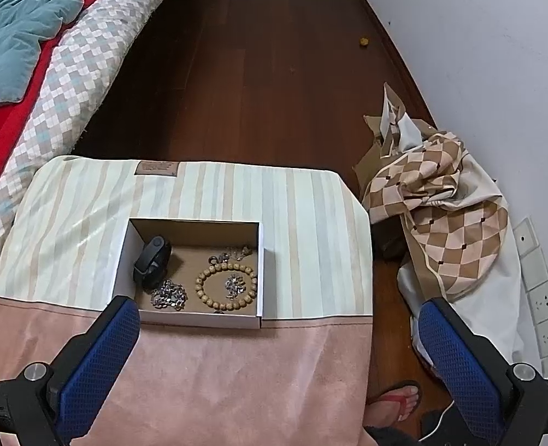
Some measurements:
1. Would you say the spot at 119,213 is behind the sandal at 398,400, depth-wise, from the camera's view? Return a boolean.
False
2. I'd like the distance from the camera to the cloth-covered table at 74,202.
49.6 cm or so.
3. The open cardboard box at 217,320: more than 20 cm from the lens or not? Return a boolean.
True
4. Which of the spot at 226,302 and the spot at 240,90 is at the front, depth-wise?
The spot at 226,302.
